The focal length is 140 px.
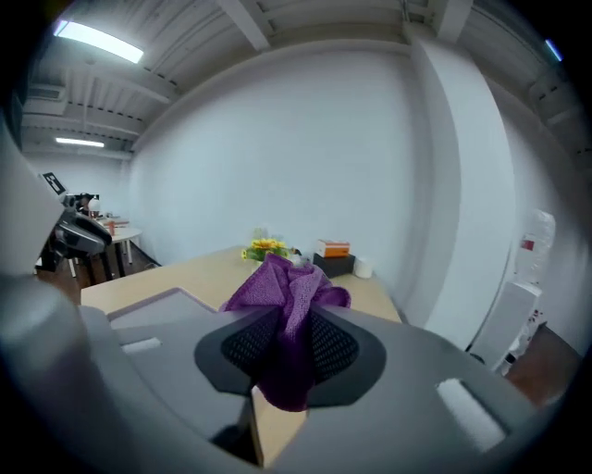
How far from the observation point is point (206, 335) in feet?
0.160

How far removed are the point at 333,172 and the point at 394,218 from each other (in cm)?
47.1

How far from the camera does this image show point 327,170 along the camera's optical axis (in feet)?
2.687

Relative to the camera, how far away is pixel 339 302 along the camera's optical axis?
10.3 cm

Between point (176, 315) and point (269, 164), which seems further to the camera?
point (269, 164)

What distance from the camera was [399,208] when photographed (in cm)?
72.2

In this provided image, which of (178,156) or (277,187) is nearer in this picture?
(277,187)

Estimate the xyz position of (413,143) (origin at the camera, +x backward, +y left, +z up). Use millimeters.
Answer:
(-635, -756, 588)

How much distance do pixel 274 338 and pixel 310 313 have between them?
33 mm

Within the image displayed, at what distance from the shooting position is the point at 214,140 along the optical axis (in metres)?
1.044

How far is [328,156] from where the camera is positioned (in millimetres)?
806

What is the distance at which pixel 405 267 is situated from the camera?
2.434 feet

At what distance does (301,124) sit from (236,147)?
553 millimetres

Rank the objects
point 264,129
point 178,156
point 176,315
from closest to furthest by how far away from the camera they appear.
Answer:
1. point 176,315
2. point 264,129
3. point 178,156

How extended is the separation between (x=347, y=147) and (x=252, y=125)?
758 millimetres

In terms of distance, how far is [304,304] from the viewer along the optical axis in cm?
9.2

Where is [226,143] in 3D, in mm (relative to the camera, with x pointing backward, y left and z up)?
(-1009, 608, 787)

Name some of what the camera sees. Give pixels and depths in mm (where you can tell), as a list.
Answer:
- tray [147, 310]
- cloth [281, 287]: 98 mm
